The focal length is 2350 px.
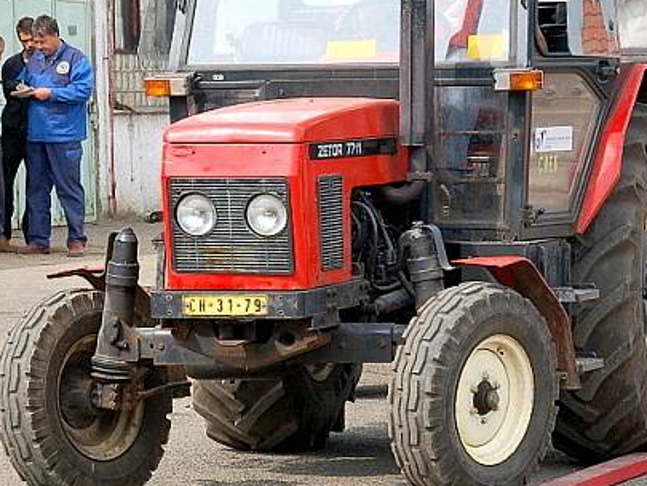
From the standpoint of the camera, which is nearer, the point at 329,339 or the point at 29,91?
the point at 329,339

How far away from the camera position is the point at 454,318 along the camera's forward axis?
796cm

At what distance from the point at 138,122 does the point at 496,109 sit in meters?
14.1

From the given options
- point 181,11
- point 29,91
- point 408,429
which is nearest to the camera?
point 408,429

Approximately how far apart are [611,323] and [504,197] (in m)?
0.71

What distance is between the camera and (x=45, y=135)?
59.0 ft

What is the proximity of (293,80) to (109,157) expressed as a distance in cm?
1329

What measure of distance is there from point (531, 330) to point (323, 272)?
77 centimetres

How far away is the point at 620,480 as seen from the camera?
8892 mm

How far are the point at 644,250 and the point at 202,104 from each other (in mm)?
1881

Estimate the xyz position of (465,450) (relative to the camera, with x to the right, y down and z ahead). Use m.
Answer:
(0.49, 0.71, 8.03)

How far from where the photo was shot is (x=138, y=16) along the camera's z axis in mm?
23012

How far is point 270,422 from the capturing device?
962 centimetres

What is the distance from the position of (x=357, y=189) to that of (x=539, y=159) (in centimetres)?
89

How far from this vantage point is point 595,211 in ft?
30.1

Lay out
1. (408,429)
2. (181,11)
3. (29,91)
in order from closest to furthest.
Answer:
(408,429) < (181,11) < (29,91)

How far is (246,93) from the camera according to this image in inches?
357

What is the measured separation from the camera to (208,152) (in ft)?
26.9

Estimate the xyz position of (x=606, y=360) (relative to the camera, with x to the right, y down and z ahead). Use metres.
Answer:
(1.10, 0.46, 9.14)

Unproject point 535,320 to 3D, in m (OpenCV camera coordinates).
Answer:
(0.75, 0.28, 8.32)

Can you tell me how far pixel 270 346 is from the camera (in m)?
8.19

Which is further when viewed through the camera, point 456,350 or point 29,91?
point 29,91
